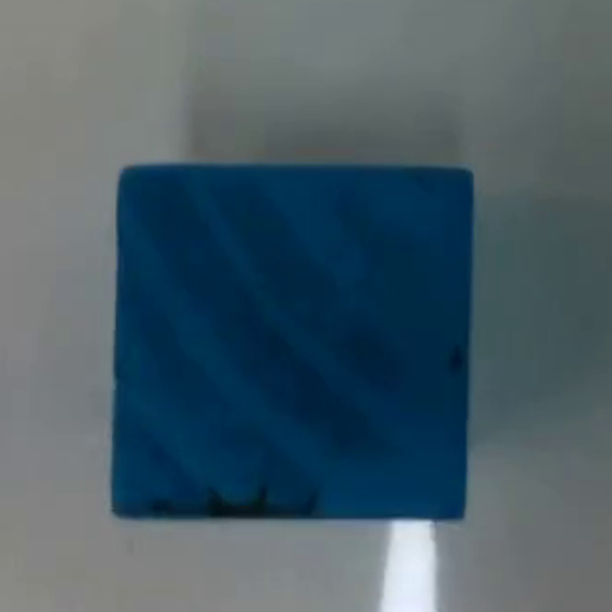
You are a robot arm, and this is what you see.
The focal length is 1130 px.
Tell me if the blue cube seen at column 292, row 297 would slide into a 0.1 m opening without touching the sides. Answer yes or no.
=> yes
